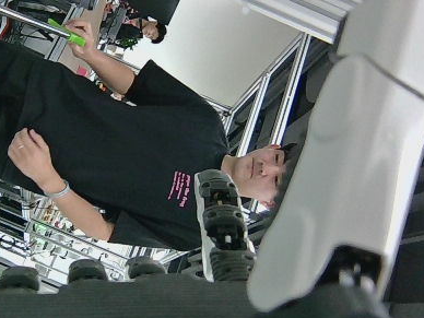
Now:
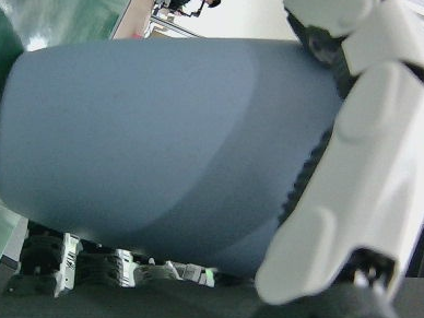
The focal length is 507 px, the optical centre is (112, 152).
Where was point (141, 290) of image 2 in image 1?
on the gripper
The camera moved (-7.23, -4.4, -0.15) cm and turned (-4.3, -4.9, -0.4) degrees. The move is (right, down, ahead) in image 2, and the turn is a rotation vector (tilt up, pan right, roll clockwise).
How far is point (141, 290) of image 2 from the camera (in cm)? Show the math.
Same point in image 1: it moves with the camera, so can't triangulate
Estimated depth ≈ 10.2 cm
